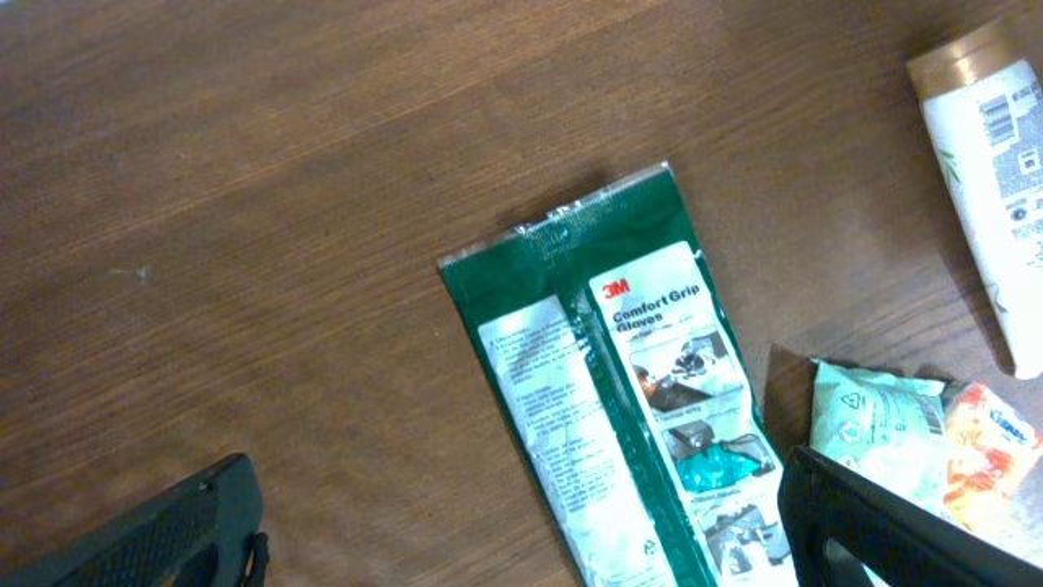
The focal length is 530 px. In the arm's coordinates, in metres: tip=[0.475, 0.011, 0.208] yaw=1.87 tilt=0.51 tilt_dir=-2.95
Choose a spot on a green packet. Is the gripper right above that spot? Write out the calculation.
Green packet: pixel (584, 295)
Spot straight below the gripper: (499, 372)
Gap right in the picture ≈ 0.048 m
Gap up in the picture ≈ 0.044 m
Picture right, in the arm's axes = (cos(yaw), sin(yaw)) = (cos(1.87), sin(1.87)) = (-0.295, 0.956)
Picture up, in the arm's axes = (-sin(yaw), cos(yaw)) = (-0.956, -0.295)
Move = gap right × picture right + gap up × picture up = 0.048 × (-0.295, 0.956) + 0.044 × (-0.956, -0.295) = (-0.056, 0.033) m
Goal = tip + move = (0.475, 0.011) + (-0.056, 0.033) = (0.419, 0.044) m
Length of the move = √((-0.056)² + 0.033²) = 0.065 m
Lined up (within 0.02 m)? 0.065 ≥ 0.02, so no
